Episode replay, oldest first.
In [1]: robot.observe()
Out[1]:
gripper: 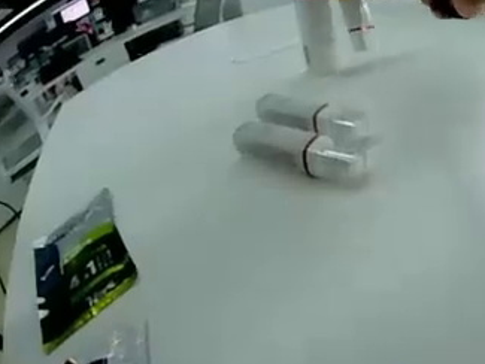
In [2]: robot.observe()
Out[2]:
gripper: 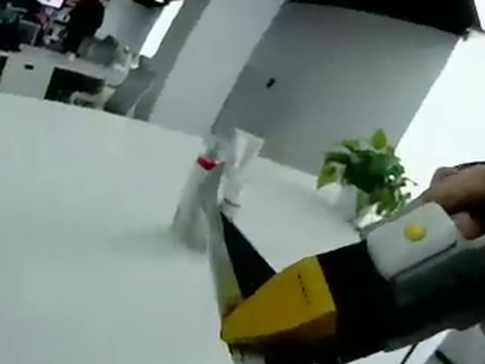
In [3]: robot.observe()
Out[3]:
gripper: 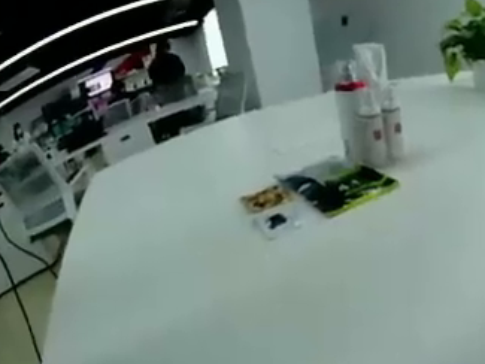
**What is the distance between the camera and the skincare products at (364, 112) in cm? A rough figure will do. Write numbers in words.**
forty-two centimetres

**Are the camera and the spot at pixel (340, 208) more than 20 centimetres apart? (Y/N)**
Y

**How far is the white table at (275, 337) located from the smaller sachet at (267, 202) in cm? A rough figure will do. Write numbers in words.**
twenty-three centimetres

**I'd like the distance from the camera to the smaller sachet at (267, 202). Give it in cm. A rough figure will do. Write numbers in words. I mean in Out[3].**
forty-two centimetres

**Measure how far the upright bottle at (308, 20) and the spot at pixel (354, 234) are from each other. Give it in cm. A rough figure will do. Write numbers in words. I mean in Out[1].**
thirty-one centimetres

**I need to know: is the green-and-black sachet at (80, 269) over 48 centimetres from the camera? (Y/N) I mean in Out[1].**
N

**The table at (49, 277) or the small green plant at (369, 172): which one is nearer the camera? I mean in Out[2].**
the table

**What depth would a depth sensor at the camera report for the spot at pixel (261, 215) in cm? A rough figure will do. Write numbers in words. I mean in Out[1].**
twenty-four centimetres

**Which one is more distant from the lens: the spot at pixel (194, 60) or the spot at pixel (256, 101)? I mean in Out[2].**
the spot at pixel (256, 101)

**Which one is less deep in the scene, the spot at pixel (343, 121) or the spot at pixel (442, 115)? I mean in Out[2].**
the spot at pixel (442, 115)

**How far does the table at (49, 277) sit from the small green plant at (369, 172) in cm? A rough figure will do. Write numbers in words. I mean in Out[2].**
one hundred ten centimetres

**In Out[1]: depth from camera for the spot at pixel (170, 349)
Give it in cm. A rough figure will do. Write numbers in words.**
seventeen centimetres

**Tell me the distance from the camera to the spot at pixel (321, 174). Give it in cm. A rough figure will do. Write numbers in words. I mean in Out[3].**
forty-five centimetres

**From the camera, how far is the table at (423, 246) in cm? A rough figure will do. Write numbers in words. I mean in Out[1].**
seventeen centimetres

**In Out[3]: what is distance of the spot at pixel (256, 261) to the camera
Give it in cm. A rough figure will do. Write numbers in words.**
thirty-one centimetres

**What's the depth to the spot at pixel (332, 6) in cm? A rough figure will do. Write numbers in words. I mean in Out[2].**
three hundred thirty-one centimetres

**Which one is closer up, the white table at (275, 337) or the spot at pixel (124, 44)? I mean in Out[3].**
the white table at (275, 337)

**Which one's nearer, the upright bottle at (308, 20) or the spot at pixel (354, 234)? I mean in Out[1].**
the spot at pixel (354, 234)

